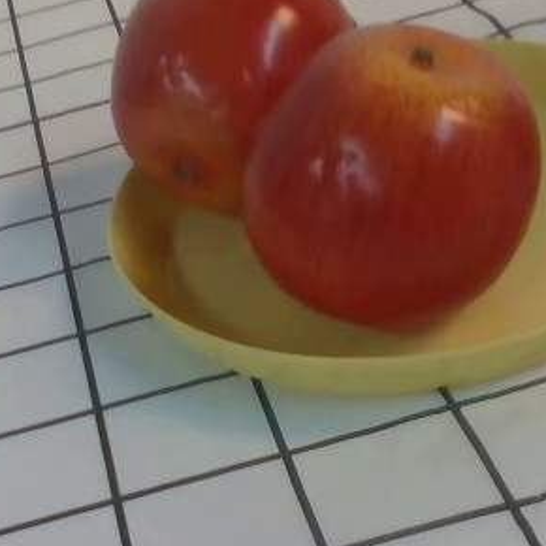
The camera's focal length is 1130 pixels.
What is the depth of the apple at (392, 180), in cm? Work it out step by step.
True span ≈ 8.0 cm
Edge pixels: (349, 321), (439, 30)
Apparent span = sqrt((439 - 349)^2 + (321 - 30)^2) = 305 px
Distance from the camera = focal length * true span / apparent span = 1130 * 8.0 / 305 = 29.6 cm
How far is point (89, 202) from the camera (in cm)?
42.9
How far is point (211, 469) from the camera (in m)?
0.314
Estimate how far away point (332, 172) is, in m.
0.292
